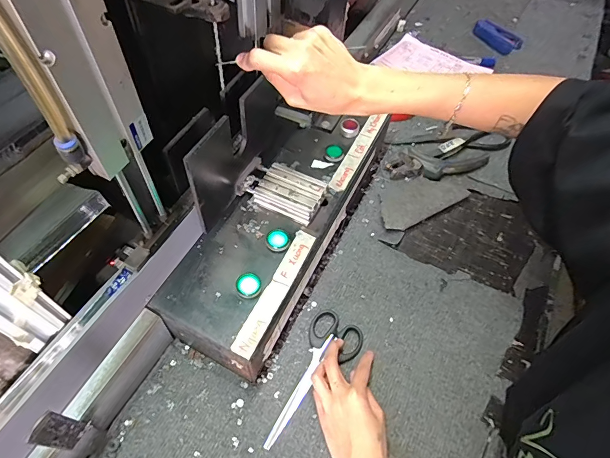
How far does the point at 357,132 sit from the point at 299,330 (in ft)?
0.99

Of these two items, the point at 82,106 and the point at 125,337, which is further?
the point at 125,337

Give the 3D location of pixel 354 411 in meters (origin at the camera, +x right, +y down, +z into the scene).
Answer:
(0.050, 0.189, 0.398)

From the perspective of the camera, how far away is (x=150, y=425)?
0.41 m

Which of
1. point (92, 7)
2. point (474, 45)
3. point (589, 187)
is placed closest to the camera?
point (92, 7)

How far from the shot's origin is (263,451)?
0.41 m

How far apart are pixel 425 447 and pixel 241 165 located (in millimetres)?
402

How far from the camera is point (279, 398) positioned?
44.1cm

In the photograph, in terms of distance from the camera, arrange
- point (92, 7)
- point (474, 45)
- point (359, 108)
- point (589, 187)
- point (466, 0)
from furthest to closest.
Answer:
point (466, 0), point (474, 45), point (359, 108), point (589, 187), point (92, 7)

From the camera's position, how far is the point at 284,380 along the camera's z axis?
453mm

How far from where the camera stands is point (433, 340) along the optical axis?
1.628 ft

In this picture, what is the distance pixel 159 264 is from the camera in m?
0.42

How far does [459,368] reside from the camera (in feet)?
1.57

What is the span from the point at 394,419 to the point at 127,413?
0.30m

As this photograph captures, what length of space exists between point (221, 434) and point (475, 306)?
14.24 inches

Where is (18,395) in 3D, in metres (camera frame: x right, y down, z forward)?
(-0.246, 0.143, 0.306)

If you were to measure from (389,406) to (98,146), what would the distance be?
15.96 inches

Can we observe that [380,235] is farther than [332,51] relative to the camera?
Yes

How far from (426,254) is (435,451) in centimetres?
25.5

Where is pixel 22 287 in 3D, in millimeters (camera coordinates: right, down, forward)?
(-215, 44, 272)

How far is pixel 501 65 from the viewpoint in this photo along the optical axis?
0.86m

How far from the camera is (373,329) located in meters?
0.50

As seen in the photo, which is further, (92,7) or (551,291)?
(551,291)
